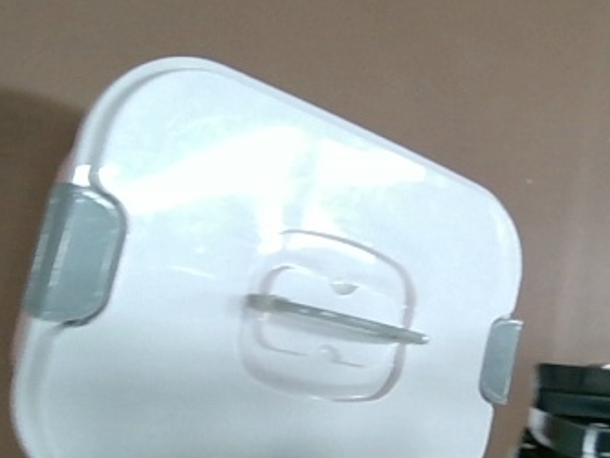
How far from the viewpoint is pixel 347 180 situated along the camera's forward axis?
1.422ft

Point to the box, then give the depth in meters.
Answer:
[200,387], 0.382 meters

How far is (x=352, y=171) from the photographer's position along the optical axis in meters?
0.436

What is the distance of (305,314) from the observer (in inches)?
16.19

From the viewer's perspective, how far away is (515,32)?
0.730m

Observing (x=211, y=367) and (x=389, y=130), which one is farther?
(x=389, y=130)

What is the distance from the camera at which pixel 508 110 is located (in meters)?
0.726

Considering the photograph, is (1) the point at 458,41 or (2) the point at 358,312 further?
(1) the point at 458,41

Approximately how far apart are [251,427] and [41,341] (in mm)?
123

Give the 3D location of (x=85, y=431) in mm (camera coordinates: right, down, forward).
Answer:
(-104, 98, 347)

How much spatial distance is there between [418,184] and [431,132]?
0.717 feet

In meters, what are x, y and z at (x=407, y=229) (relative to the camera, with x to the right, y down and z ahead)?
(0.067, 0.001, 0.459)

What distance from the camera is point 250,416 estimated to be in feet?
1.307

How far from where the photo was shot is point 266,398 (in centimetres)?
40.3

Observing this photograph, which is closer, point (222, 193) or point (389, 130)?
point (222, 193)

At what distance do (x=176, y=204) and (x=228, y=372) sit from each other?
9.5 centimetres

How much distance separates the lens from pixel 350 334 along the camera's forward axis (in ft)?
1.428

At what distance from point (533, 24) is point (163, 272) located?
1.785ft
